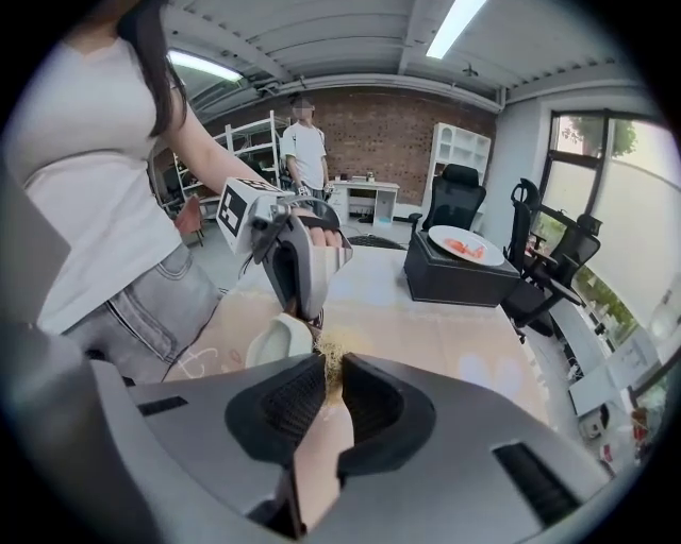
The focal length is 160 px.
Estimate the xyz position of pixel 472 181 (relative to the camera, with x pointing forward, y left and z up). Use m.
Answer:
(1.032, -1.196, 0.830)

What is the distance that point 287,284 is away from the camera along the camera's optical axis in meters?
0.19

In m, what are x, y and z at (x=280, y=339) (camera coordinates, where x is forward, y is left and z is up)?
(0.143, 0.053, -0.061)

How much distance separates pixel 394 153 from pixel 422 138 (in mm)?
568

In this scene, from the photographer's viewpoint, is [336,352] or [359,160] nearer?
[336,352]

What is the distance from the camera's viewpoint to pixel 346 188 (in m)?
2.55

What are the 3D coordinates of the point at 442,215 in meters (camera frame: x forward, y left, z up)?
(1.317, -1.008, 0.579)

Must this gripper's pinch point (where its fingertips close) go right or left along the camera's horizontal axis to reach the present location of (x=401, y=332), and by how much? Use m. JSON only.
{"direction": "right", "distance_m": 0.111}

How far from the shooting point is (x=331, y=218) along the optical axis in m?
0.24

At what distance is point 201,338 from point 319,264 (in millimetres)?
248

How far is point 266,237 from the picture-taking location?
0.18 m

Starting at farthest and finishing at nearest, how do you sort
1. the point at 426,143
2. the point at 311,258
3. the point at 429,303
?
the point at 426,143 → the point at 429,303 → the point at 311,258

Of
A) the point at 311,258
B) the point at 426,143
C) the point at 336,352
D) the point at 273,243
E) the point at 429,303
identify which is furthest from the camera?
the point at 426,143

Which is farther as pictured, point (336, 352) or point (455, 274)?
point (455, 274)

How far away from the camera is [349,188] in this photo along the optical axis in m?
2.63

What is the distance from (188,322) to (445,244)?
44.1 cm

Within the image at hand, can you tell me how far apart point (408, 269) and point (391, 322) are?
0.476ft

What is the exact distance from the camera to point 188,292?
0.20 meters

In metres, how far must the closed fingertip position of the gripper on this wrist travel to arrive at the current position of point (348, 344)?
0.02

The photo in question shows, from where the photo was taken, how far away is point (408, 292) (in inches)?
12.16

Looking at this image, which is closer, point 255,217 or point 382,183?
point 255,217

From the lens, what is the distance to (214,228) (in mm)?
2810

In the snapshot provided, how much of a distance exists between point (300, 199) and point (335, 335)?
0.17m

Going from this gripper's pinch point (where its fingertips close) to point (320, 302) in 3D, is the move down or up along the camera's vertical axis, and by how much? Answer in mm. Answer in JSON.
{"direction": "up", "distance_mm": 25}

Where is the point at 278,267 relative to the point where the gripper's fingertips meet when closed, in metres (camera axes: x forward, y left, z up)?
(0.086, 0.065, 0.064)

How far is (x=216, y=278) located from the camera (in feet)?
5.16

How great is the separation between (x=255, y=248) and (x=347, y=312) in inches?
6.94
